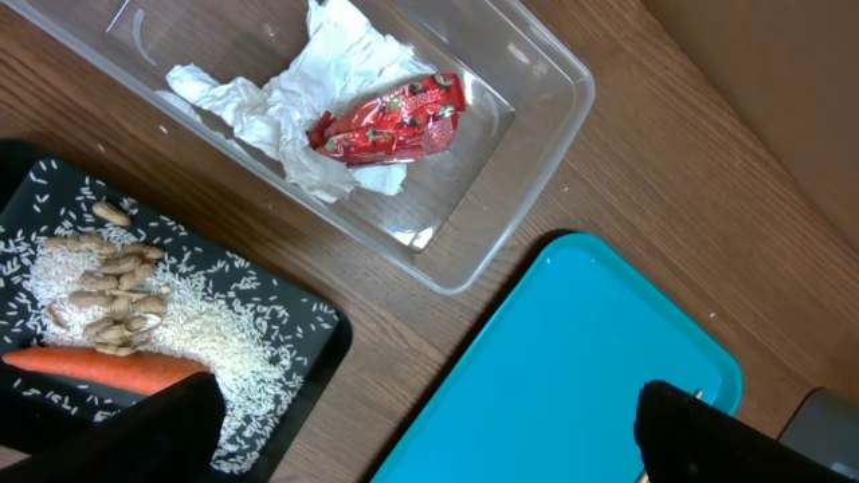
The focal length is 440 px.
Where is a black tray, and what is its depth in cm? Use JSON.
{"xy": [43, 424], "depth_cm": 32.2}
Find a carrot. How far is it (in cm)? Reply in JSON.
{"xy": [144, 373], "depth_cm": 32.1}
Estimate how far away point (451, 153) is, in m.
0.381
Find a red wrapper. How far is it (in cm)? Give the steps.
Pixel: (397, 129)
Opposite edges: (322, 154), (465, 103)
Size in pixels = √((465 - 322)² + (154 - 103)²) = 152 px
Physical size ≈ 11.4 cm
Depth = focal length × physical size / size in pixels = 440 × 11.4 / 152 = 33.0 cm
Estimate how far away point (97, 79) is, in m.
0.311
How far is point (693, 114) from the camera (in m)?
0.437
